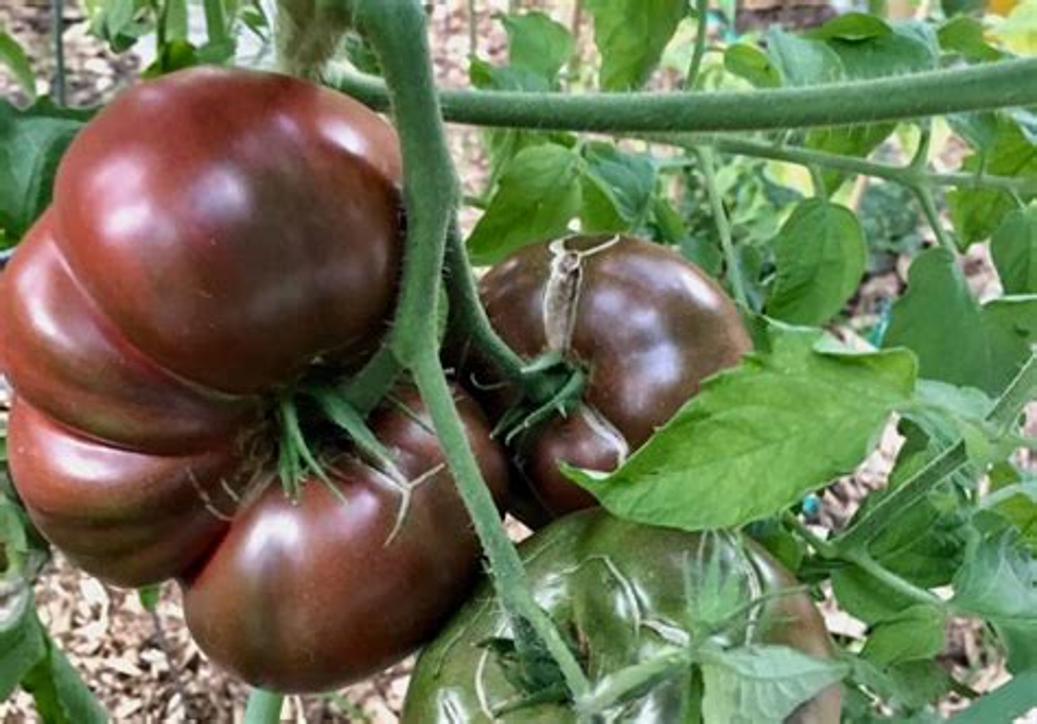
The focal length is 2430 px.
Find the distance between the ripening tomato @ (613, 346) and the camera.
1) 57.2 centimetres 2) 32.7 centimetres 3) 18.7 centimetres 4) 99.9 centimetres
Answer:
1
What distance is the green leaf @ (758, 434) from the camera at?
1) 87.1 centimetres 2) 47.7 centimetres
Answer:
2
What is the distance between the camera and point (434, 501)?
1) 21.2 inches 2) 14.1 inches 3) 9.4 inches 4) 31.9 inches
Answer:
1
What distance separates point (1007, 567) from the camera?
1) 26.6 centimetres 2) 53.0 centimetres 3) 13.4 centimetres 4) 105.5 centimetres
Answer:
2
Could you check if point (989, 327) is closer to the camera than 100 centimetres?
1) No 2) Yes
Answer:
2
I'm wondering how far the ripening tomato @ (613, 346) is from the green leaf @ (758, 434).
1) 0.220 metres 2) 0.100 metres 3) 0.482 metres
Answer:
2
